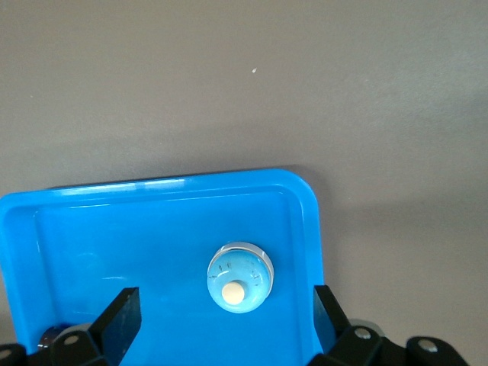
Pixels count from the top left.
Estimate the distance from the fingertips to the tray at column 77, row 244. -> approx 9.3 inches
